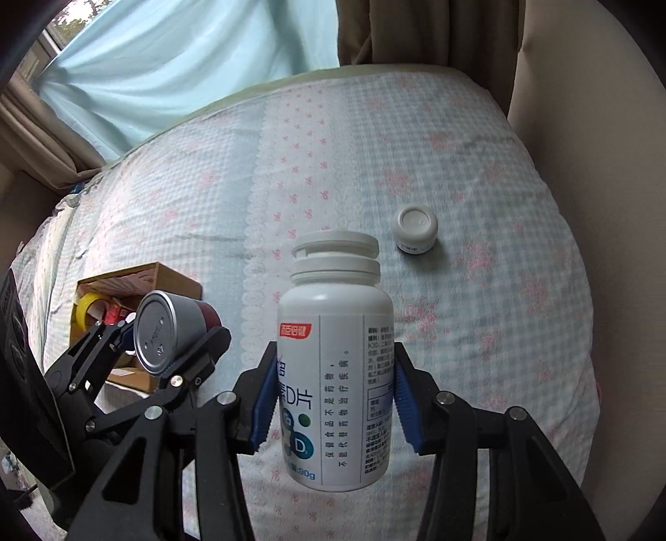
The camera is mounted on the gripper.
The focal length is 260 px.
How distant is point [433, 286] from point [198, 425]?
Options: 16 inches | 11 inches
11 inches

Point [433, 286] — depth?
Options: 12 inches | 1 inch | 3 inches | 6 inches
12 inches

Tell me whether point [198, 425] is closer to the camera than point [177, 146].
Options: Yes | No
Yes

depth from camera for point [505, 256]
Options: 21 inches | 11 inches
11 inches

Which is nearer in depth, point [241, 443] or point [428, 146]?
Options: point [428, 146] | point [241, 443]
point [241, 443]

Estimate the distance from the camera to point [303, 487].
Options: 20 inches | 10 inches | 2 inches | 5 inches
10 inches

Can you measure point [303, 487] to point [505, 256]?
Options: 16 inches | 9 inches
16 inches

